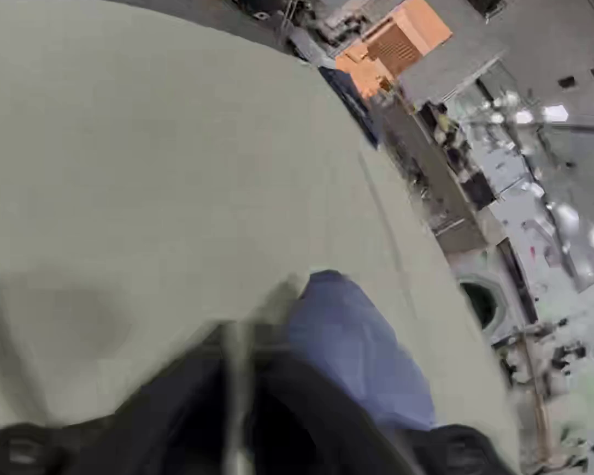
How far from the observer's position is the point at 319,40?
10.730 ft

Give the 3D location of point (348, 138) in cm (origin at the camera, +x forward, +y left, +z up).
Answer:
(63.9, -11.5, 20.7)

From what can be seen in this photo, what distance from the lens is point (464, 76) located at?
4.837m

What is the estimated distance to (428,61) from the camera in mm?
5001

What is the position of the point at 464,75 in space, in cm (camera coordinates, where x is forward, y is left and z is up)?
(483.0, -329.4, 281.6)

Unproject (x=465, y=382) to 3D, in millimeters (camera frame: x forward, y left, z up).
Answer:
(526, -335, -289)

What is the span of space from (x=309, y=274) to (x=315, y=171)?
175 mm

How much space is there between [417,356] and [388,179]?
446 millimetres

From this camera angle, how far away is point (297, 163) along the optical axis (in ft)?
1.281

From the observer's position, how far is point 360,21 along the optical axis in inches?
113.87

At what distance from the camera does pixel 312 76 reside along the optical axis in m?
0.726

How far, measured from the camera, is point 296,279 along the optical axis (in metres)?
0.279

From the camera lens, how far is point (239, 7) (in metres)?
2.595

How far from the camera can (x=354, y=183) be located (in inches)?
20.09
